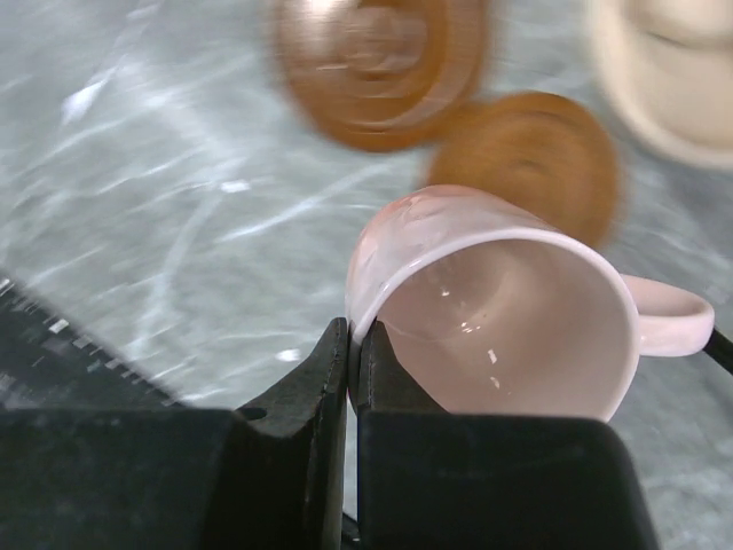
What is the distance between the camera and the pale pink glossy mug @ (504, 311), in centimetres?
About 19.1 centimetres
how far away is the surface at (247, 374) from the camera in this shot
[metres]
About 0.283 metres
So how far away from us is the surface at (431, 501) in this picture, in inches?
About 1.2 inches
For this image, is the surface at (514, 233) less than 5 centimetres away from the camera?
No
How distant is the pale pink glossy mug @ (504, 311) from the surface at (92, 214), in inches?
About 8.9 inches
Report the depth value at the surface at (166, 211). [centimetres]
About 24.8 centimetres
